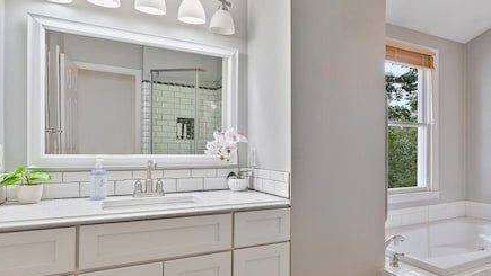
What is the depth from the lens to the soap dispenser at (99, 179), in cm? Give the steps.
Opposite edges: (99, 158), (98, 200)
Actual span across the line of sight ≈ 21.4 cm
Span in the image = sqrt((99 - 98)^2 + (200 - 158)^2) = 42 px
Focal length ≈ 320 px
Depth = focal length * actual span / span in the image = 320 * 21.4 / 42 = 163.0 cm
